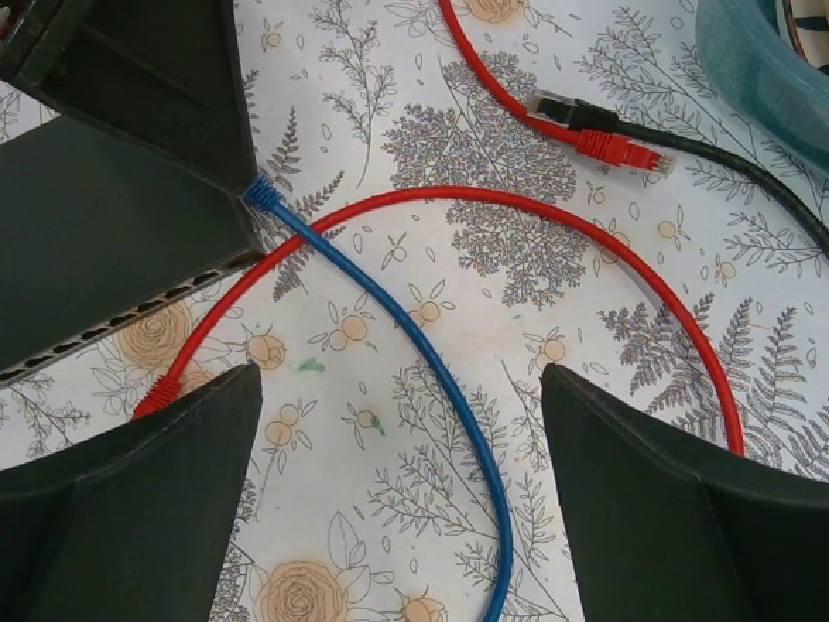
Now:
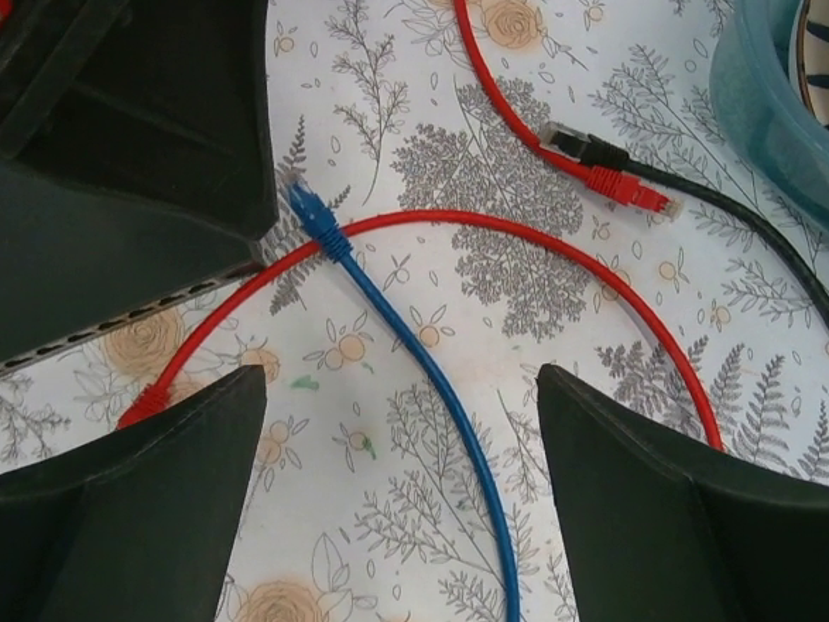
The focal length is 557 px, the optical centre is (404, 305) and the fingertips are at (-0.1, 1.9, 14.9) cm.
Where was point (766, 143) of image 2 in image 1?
[758, 92]
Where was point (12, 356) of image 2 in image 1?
[30, 356]
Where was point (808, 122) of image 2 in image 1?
[798, 65]
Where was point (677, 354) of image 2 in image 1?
[682, 313]
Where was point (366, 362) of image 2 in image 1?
[369, 341]
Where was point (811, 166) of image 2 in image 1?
[807, 110]
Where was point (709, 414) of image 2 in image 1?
[720, 374]
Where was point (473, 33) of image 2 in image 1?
[455, 11]
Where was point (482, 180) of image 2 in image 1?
[472, 154]
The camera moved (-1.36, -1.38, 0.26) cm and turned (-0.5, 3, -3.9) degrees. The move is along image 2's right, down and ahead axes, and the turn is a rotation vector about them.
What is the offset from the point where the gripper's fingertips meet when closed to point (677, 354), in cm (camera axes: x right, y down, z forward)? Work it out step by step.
Match in image 1: (682, 313)
Lens distortion: small
With the camera's turn undone = (682, 313) rotated by (0.5, -3, 3.9) degrees = (645, 325)
Shift in x = 645 − 677 = -32 px
Pixels from centre = 645 − 404 = 241 px
Depth = (focal length × move right − pixels from centre × move ahead) ÷ shift = (557 × (-1.36) − 241 × 0.26) ÷ (-32) = (-757.52 − 62.66) ÷ (-32) = -820.18 ÷ (-32) = 25.6 cm
Right of the camera = (x − centre x) × depth ÷ focal length = (677 − 404) × 25.6 ÷ 557 = 12.5 cm
Down from the camera = (y − centre y) × depth ÷ focal length = (354 − 305) × 25.6 ÷ 557 = 2.3 cm
From the fingertips = (right, down, depth) − fingertips = (12.5, 2.3, 25.6) − (-0.1, 1.9, 14.9) = (12.6, 0.4, 10.7) cm
If I closed now, would that point be between the fingertips? no
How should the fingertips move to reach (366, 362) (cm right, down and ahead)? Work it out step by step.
Match in image 1: (369, 341)
Lens distortion: small
With the camera's turn undone = (369, 341) rotated by (0.5, -3, 3.9) degrees = (337, 333)
Shift in x = 337 − 366 = -29 px
Pixels from centre = 337 − 404 = -67 px
Depth = (focal length × move right − pixels from centre × move ahead) ÷ shift = (557 × (-1.36) − (-67) × 0.26) ÷ (-29) = (-757.52 − (-17.42)) ÷ (-29) = -740.1 ÷ (-29) = 25.5 cm
Right of the camera = (x − centre x) × depth ÷ focal length = (366 − 404) × 25.5 ÷ 557 = -1.7 cm
Down from the camera = (y − centre y) × depth ÷ focal length = (362 − 305) × 25.5 ÷ 557 = 2.6 cm
From the fingertips = (right, down, depth) − fingertips = (-1.7, 2.6, 25.5) − (-0.1, 1.9, 14.9) = (-1.6, 0.7, 10.6) cm
If I closed now, would that point be between the fingertips? no
